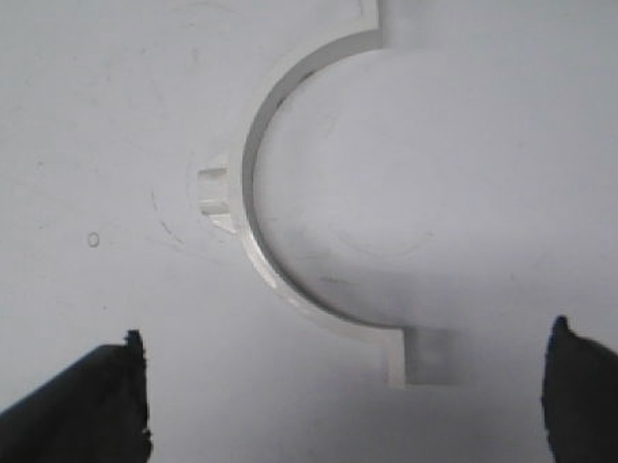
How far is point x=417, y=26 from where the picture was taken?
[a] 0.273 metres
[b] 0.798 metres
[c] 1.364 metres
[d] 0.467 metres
[a]

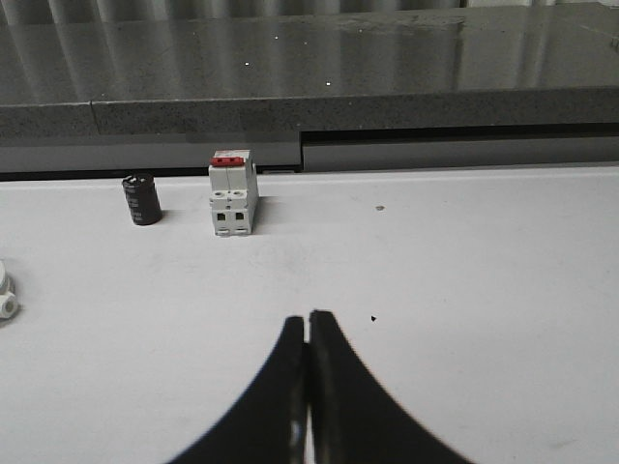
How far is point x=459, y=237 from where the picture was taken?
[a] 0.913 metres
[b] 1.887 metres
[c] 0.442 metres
[c]

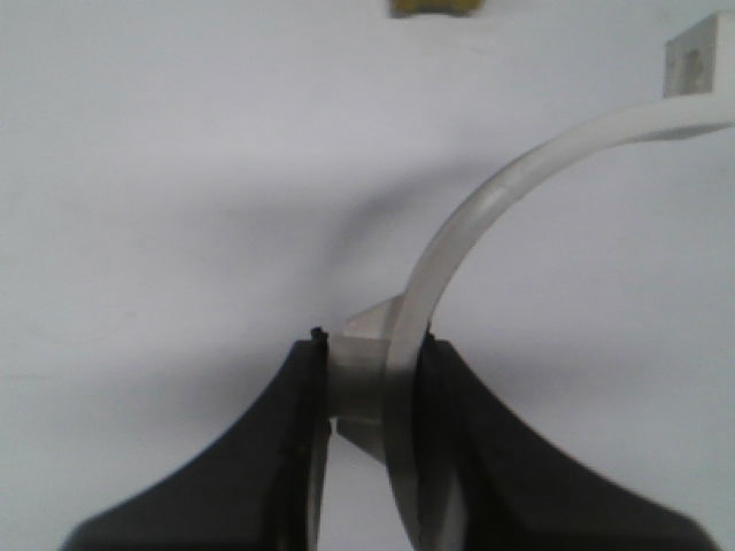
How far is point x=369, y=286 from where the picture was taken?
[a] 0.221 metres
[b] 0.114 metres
[a]

